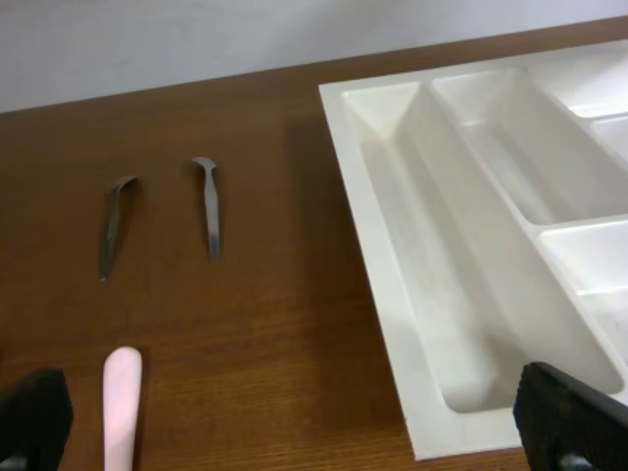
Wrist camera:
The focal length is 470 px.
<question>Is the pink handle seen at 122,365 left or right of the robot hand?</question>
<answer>left</answer>
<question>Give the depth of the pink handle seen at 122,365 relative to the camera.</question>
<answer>around 27.3 cm</answer>
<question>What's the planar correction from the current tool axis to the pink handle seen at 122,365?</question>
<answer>left: 10.1 cm / down: 12.2 cm</answer>
